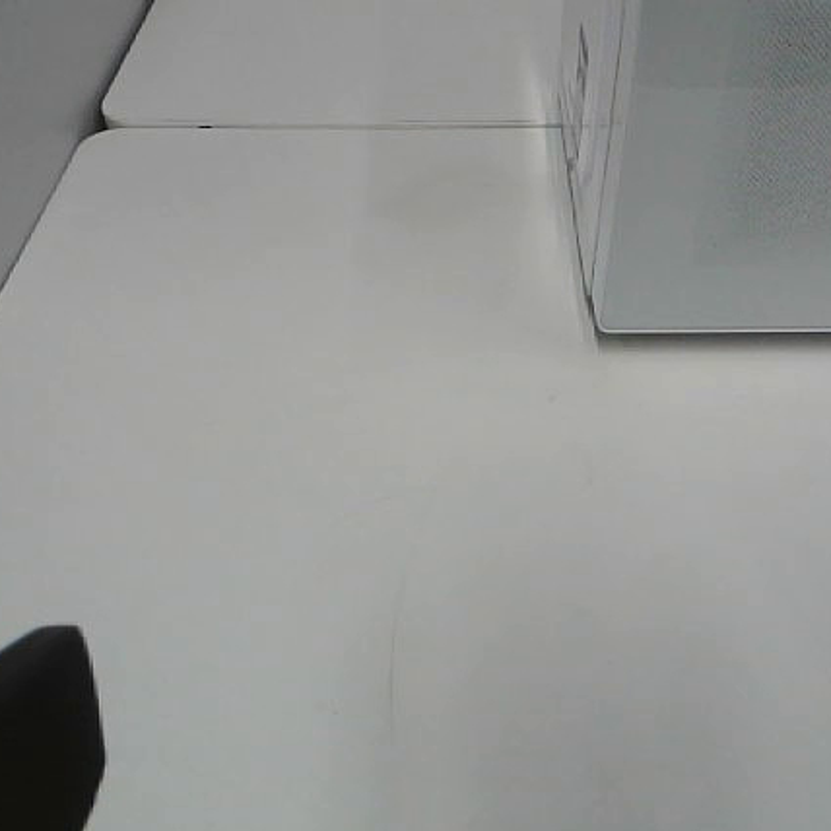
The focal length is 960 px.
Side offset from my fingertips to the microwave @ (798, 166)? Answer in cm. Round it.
Right by 16cm.
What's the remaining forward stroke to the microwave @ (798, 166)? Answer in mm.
354mm.
